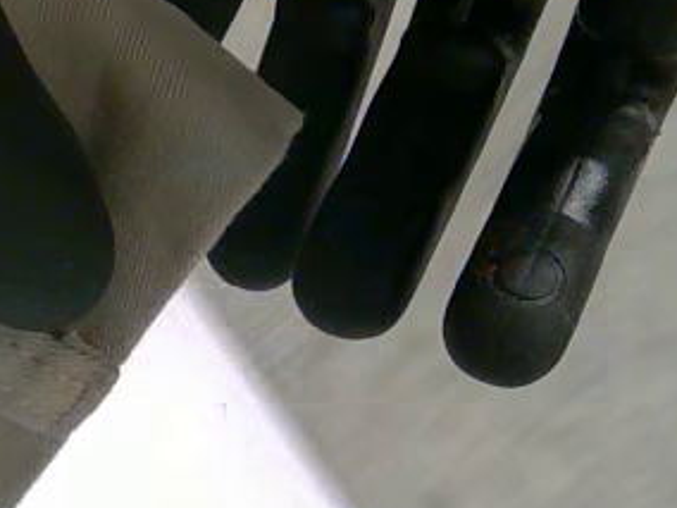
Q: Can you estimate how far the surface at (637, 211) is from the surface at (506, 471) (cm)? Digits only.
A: 22.6
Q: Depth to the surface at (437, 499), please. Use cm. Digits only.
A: 79.4
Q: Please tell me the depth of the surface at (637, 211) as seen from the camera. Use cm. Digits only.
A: 74.1
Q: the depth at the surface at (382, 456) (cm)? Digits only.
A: 81.5
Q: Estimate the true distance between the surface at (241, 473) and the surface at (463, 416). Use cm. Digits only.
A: 19.1
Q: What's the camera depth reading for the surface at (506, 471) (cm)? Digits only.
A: 77.1
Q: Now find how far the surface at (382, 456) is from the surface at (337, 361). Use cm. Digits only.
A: 9.3
